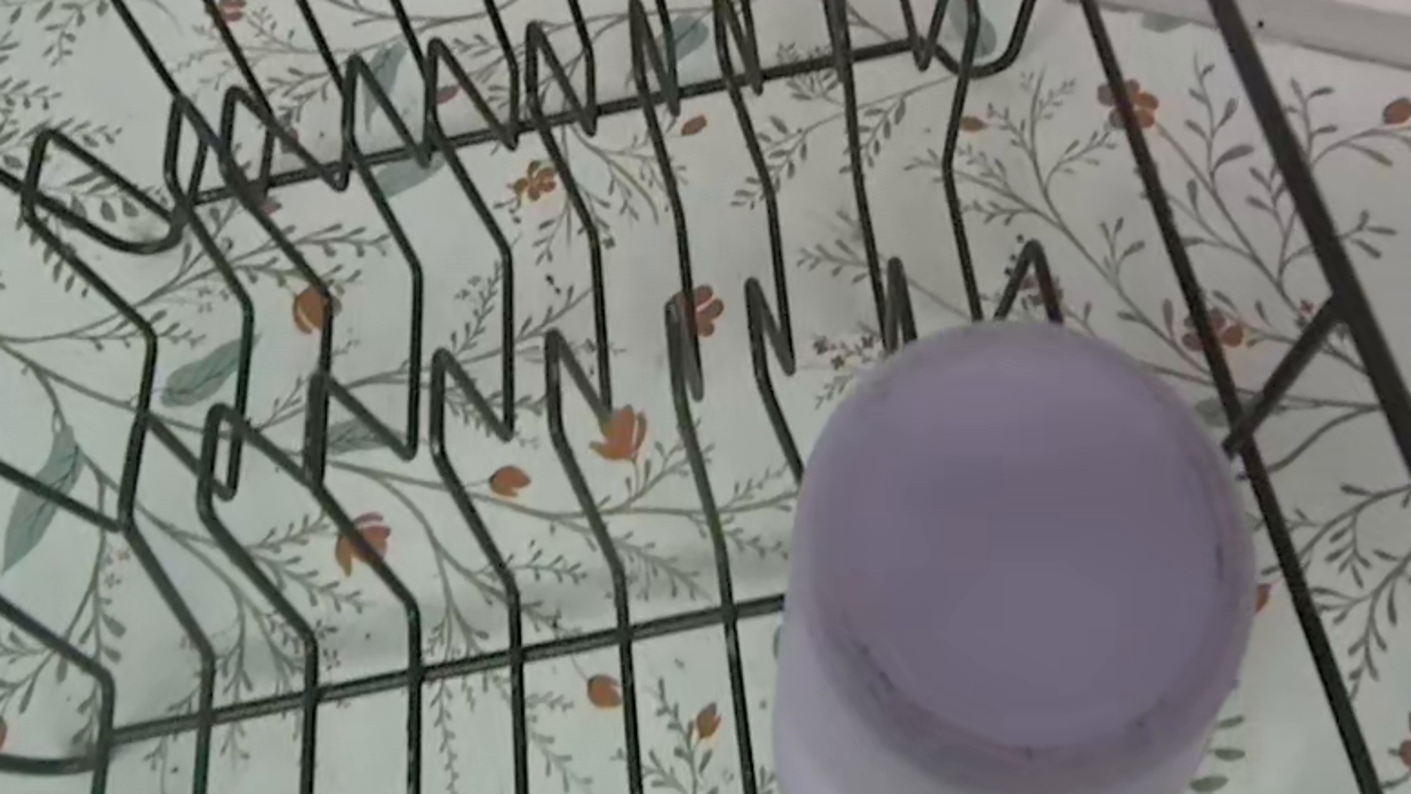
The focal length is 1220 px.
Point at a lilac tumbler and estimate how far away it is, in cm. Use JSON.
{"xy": [1016, 624], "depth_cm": 15.5}
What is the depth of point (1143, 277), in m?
0.351
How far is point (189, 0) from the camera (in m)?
0.440
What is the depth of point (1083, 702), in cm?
15.0
